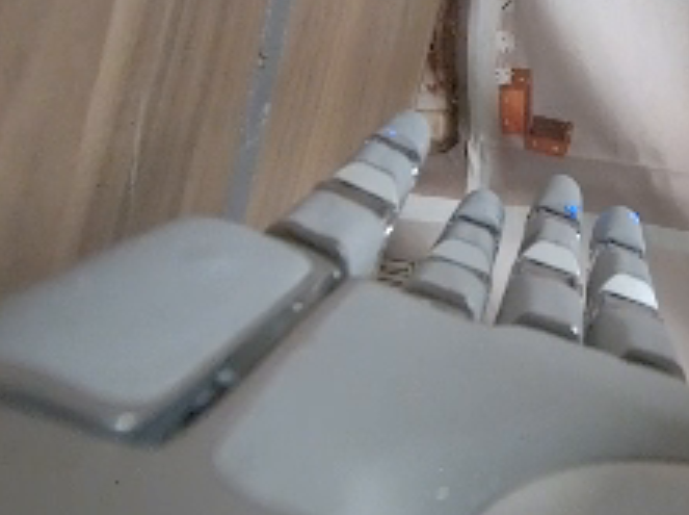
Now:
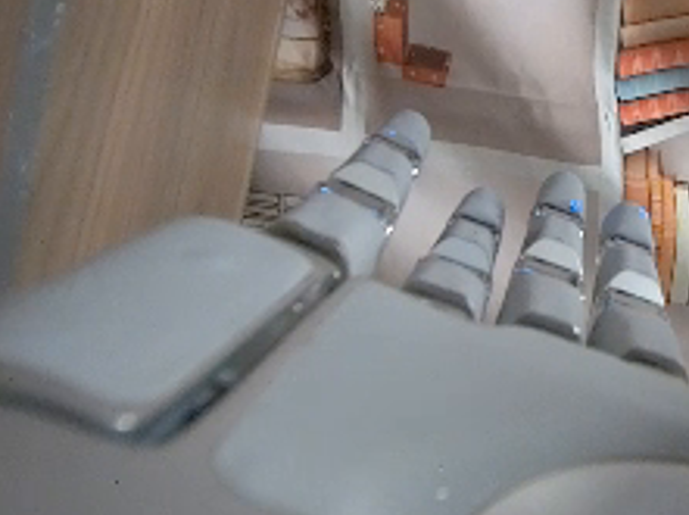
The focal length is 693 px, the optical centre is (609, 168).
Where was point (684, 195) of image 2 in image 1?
out of view
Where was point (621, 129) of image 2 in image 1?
out of view
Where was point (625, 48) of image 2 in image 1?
out of view
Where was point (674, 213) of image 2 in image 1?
out of view
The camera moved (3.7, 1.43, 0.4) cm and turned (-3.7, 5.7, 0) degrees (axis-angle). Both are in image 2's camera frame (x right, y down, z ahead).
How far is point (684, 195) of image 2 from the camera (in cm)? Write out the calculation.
In image 1: out of view, so can't triangulate
Depth by eye ≈ 56.5 cm
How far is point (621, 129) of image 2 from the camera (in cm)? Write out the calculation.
In image 1: out of view, so can't triangulate
Depth by eye ≈ 55.1 cm
